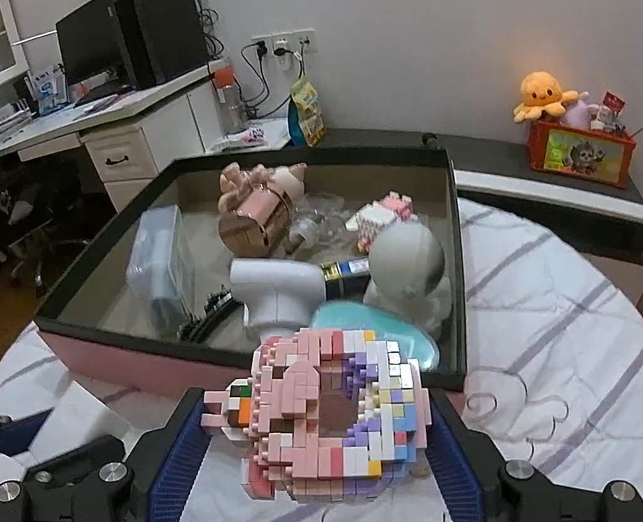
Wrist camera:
[INFO] the rose-gold cylinder at x=257, y=226 to the pink brick-built model at x=334, y=419 dist: 21.1 centimeters
[INFO] the pink brick-built model at x=334, y=419/the rose-gold cylinder at x=257, y=226 farther from lens: The rose-gold cylinder
[INFO] point x=335, y=282 camera depth: 25.5 centimeters
